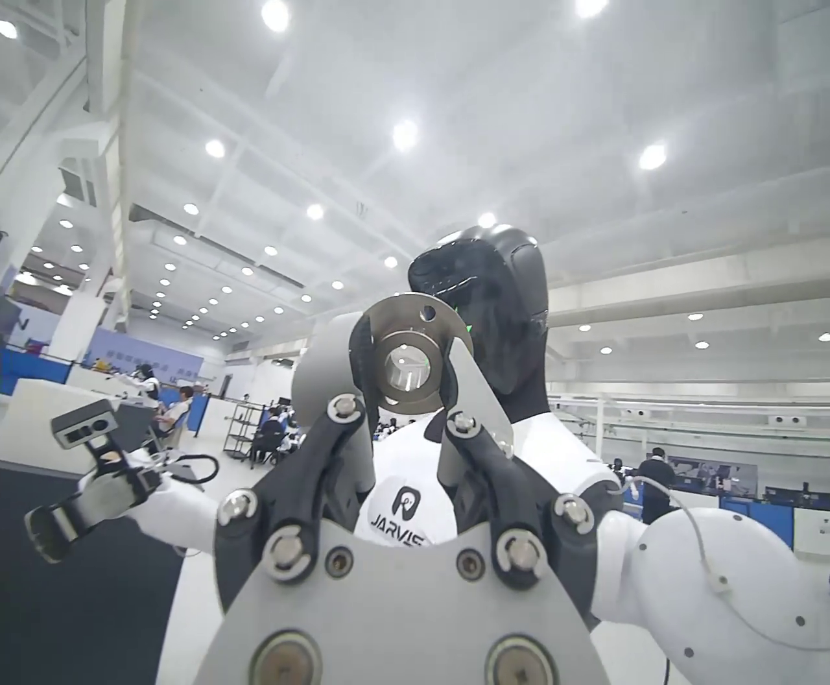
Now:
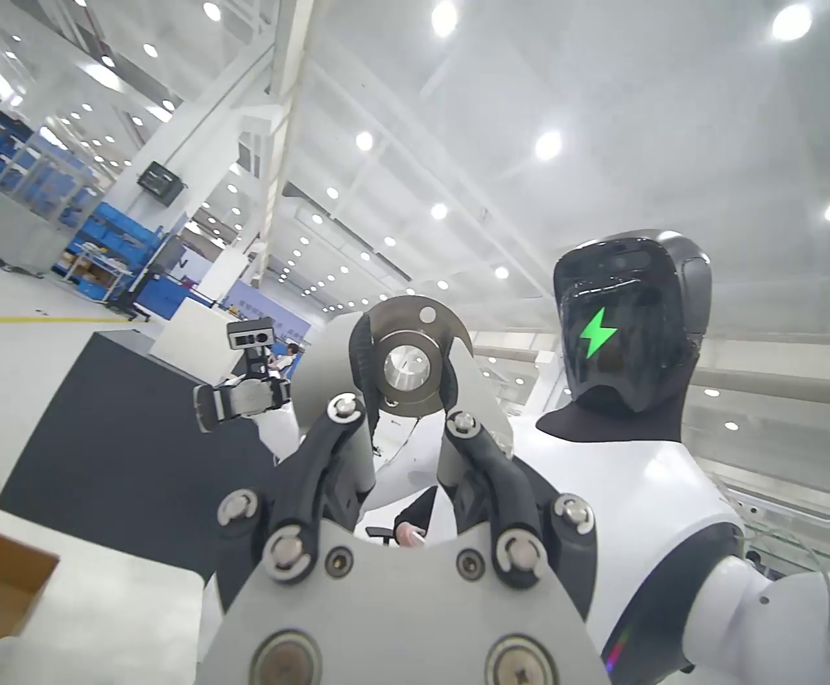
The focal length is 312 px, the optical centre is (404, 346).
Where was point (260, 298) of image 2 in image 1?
[131, 342]
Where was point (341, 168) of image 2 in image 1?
[195, 181]
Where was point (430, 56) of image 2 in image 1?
[267, 55]
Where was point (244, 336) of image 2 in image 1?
[76, 431]
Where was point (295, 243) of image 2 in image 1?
[160, 271]
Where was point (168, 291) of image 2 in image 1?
[11, 363]
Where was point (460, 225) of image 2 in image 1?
[340, 222]
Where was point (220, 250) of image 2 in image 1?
[67, 298]
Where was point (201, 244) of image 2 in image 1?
[42, 297]
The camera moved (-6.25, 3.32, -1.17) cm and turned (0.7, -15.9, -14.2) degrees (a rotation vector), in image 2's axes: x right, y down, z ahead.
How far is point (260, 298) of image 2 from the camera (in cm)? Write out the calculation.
In image 1: (131, 342)
Lens distortion: too large to triangulate
Depth ≈ 750.4 cm
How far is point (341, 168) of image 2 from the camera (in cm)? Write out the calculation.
In image 1: (195, 181)
Lens distortion: too large to triangulate
Depth ≈ 622.7 cm
